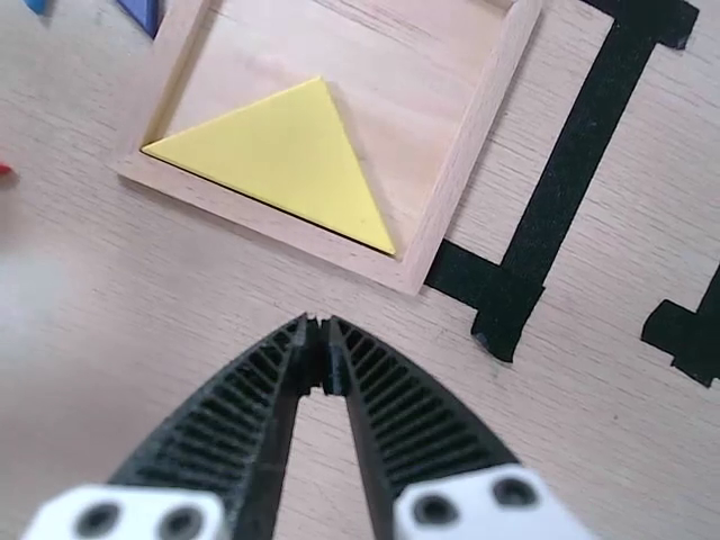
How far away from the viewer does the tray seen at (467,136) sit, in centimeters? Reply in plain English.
The tray seen at (467,136) sits 18.7 centimeters from the camera.
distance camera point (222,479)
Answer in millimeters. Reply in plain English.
Point (222,479) appears at a camera distance of 80 millimeters.
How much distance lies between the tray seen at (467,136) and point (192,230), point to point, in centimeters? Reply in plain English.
Taking depth into account, the tray seen at (467,136) and point (192,230) are 10.7 centimeters apart.
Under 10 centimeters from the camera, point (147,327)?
no
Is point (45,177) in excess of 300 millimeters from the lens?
no
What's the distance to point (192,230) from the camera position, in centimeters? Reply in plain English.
Relative to the camera, point (192,230) sits at a depth of 19.0 centimeters.
